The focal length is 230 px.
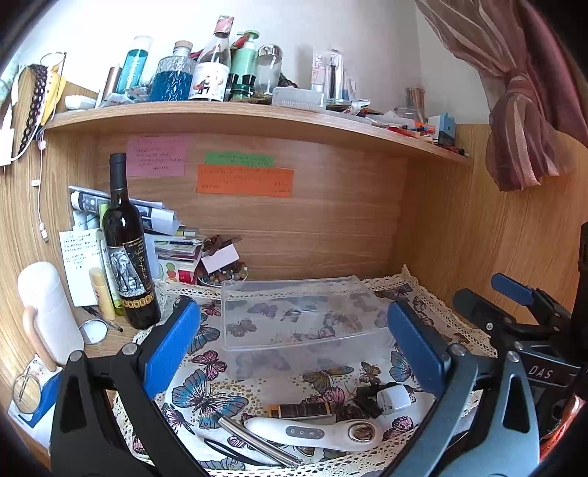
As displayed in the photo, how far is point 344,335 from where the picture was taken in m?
0.27

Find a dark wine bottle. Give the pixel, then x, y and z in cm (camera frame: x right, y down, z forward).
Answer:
(126, 254), at (-24.6, 2.5, 26.4)

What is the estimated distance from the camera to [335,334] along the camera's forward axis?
0.37 meters

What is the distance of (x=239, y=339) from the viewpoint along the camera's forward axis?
331 mm

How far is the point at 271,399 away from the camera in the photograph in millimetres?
234

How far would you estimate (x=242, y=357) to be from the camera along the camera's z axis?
23.8cm

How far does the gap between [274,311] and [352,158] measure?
0.38 m

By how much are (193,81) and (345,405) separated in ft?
1.53

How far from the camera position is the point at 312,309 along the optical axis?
43.8 cm

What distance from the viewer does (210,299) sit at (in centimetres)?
40.0

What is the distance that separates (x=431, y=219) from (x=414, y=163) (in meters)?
0.16

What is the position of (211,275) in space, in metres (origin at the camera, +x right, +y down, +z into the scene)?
(-0.168, 0.076, 0.431)

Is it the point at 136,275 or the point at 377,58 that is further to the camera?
the point at 377,58

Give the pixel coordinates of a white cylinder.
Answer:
(48,309)

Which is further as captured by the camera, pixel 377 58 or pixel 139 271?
pixel 377 58

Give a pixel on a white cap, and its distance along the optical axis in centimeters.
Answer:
(393,398), 20.5 centimeters

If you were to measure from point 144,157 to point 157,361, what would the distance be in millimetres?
474

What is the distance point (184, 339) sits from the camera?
8.5cm

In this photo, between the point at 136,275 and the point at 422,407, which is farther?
the point at 136,275

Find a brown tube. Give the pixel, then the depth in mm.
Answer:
[301,409], 213 mm

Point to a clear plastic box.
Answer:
(297, 316)

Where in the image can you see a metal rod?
(254, 440)

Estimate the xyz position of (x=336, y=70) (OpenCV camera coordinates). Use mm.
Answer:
(89, -356, 381)
